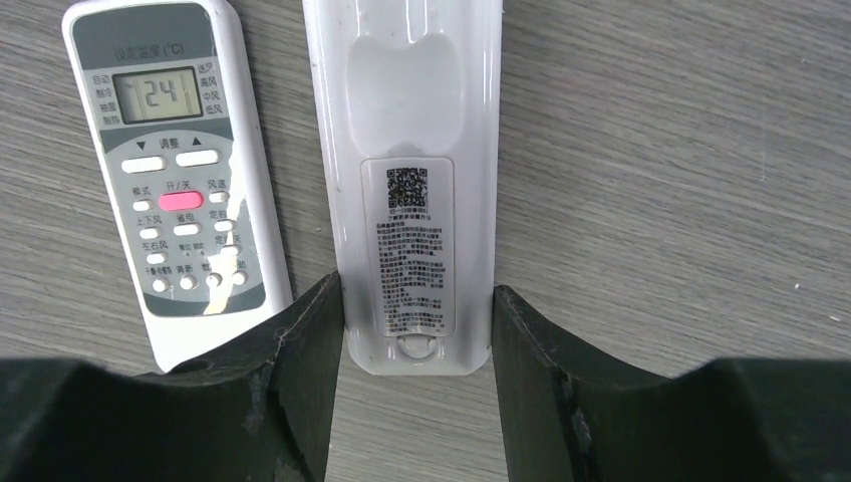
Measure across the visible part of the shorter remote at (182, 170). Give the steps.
Physical size ≈ 5.5 cm
Endpoints: (108, 192), (263, 147)
Size in the image = √((263 - 108)² + (192 - 147)²) = 161 px
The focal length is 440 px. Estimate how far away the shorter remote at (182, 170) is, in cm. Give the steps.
Distance from the camera = focal length × physical size / size in the image = 440 × 5.5 / 161 = 15.0 cm
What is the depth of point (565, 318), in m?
0.172
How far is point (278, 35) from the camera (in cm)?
15.0
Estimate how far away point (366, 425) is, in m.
0.185
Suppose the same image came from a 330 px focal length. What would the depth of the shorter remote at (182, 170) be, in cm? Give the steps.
Distance from the camera = focal length × physical size / size in the image = 330 × 5.5 / 161 = 11.3 cm
